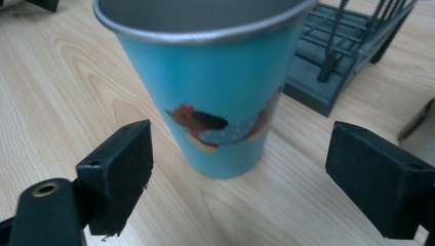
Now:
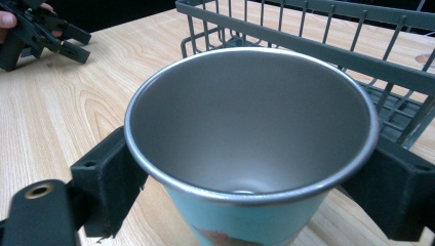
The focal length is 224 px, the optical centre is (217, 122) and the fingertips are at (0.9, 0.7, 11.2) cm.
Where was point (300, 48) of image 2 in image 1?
out of view
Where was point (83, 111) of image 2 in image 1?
[60, 57]
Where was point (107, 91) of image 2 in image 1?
[83, 37]
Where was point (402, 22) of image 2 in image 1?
out of view
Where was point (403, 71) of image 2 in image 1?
out of view
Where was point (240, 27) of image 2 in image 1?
out of view
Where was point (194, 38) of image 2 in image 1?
out of view
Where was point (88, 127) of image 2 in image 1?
[68, 71]
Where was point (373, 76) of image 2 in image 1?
out of view
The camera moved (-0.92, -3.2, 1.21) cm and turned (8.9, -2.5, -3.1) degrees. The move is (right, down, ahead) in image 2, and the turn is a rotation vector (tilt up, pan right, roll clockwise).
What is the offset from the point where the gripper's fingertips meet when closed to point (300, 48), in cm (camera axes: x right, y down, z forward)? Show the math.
In image 1: out of view, so can't triangulate
Depth by eye ~ 14.1 cm
Right of the camera = (x - centre x) * depth / focal length = (300 - 217) * 14.1 / 224 = 5.2 cm
Down from the camera = (y - centre y) * depth / focal length = (48 - 122) * 14.1 / 224 = -4.7 cm
From the fingertips = (right, down, depth) - fingertips = (5.2, -4.7, 14.1) - (0.9, 0.7, 11.2) = (4.3, -5.4, 2.9) cm
Would the fingertips close on that exact spot? no
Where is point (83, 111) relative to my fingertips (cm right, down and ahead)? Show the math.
In image 1: (60, 57)
Lens distortion: small
With the camera's turn undone = (60, 57) rotated by (-8.9, 2.5, 3.1) degrees = (82, 87)
Shift in y = 87 - 111 = -24 px
Pixels from centre = 87 - 122 = -35 px
Depth = (focal length * move down - pixels from centre * move ahead) / shift = (224 * (-3.2) - (-35) * 1.21) / (-24) = (-716.8 - (-42.35)) / (-24) = -674.45 / (-24) = 28.1 cm
Right of the camera ~ -16.9 cm
Down from the camera ~ -1.5 cm
From the fingertips = (right, down, depth) - fingertips = (-16.9, -1.5, 28.1) - (0.9, 0.7, 11.2) = (-17.8, -2.2, 16.9) cm
Would the fingertips close on that exact spot? no
